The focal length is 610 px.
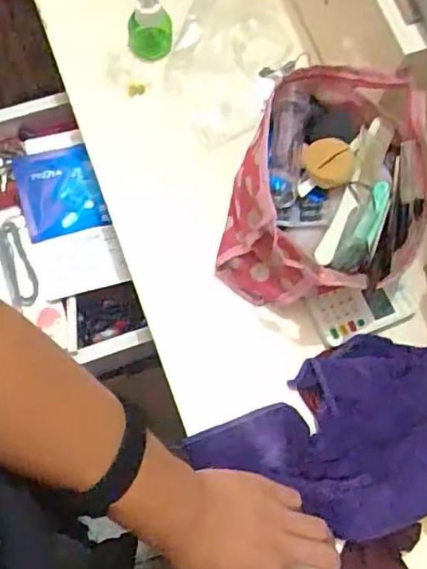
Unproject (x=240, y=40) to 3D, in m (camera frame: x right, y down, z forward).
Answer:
(0.028, -0.251, 0.643)

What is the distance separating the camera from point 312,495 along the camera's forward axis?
490 mm

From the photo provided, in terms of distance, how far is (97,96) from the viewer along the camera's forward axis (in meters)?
0.627

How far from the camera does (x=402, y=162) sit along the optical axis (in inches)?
19.93

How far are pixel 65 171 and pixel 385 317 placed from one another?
1.197ft

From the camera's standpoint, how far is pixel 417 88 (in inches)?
20.75

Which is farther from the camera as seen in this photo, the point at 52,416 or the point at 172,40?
the point at 172,40

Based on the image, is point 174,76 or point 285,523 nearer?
point 285,523

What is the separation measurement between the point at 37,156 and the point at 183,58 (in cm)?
19.1

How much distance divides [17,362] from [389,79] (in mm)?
392

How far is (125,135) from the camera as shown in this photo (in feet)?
2.099

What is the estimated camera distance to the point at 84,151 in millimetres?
661

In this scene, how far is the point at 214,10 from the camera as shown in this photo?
66.2cm

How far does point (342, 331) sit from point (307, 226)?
107mm

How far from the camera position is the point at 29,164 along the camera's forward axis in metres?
0.675

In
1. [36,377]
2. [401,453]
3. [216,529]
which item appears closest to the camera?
[36,377]

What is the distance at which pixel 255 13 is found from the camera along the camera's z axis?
2.125 feet

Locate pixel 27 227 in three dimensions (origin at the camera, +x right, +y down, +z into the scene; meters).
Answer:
(-0.202, -0.061, 0.660)

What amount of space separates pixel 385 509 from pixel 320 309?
17.6 centimetres

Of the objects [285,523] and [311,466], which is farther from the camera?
[311,466]

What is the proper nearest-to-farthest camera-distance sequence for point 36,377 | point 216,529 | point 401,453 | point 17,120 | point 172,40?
point 36,377 < point 216,529 < point 401,453 < point 172,40 < point 17,120

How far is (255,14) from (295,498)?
48.1 cm

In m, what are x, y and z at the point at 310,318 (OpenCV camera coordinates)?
(0.087, 0.031, 0.545)
